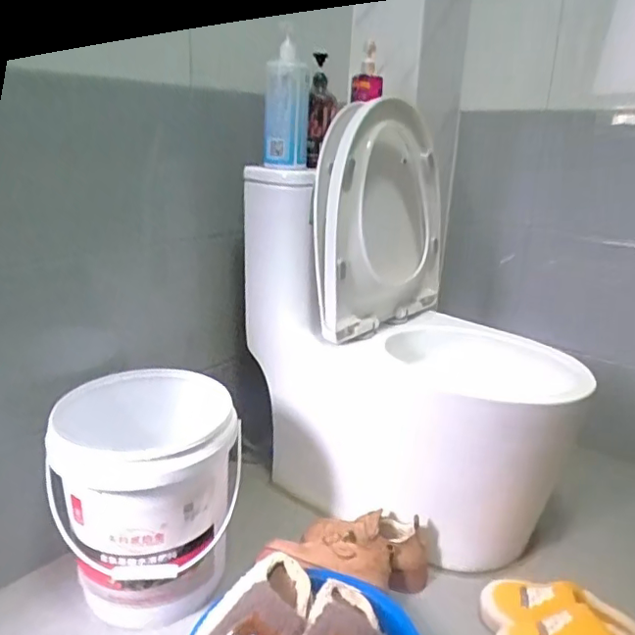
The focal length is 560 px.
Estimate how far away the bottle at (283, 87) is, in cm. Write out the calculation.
Opposite edges: (289, 24), (283, 168)
Actual size ~ 27.2 cm
Size in pixels = sqrt((289 - 283)**2 + (168 - 24)**2) = 144 px
Distance from the camera = focal length * actual size / size in pixels = 560 * 27.2 / 144 = 105.8 cm
